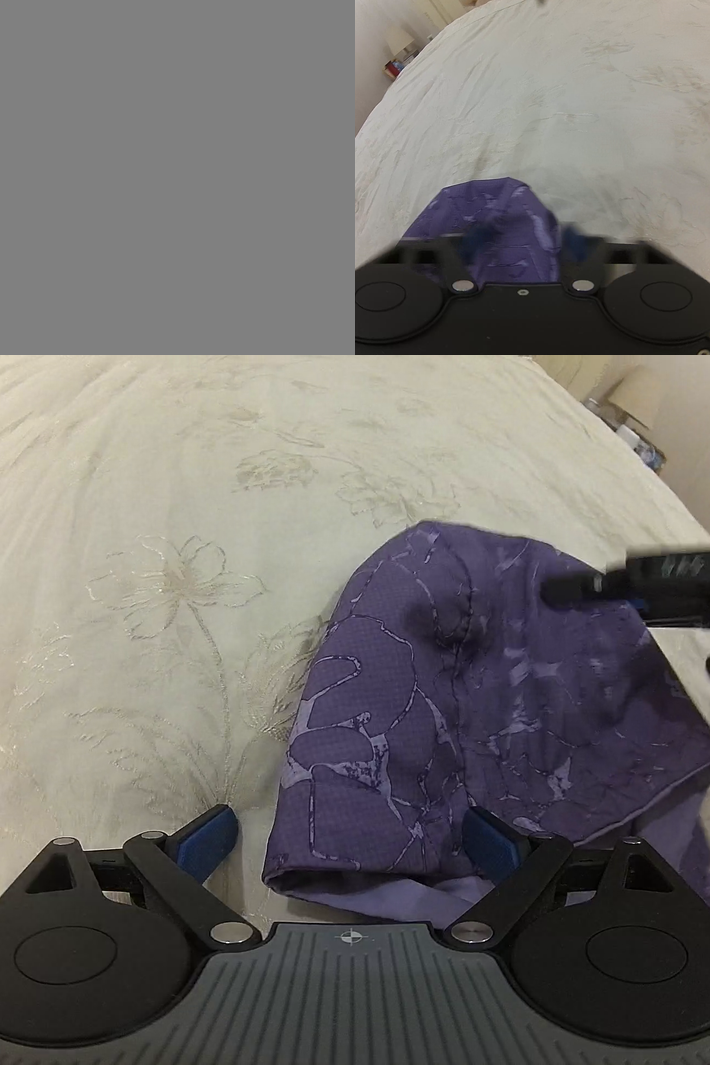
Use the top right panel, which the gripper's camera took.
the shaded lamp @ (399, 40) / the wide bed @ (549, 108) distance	1454mm
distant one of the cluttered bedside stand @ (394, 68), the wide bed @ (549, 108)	The cluttered bedside stand
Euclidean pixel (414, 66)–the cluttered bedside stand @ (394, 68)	587mm
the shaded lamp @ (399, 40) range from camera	929mm
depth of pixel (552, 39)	324mm
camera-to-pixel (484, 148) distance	227mm
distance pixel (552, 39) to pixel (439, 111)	251mm
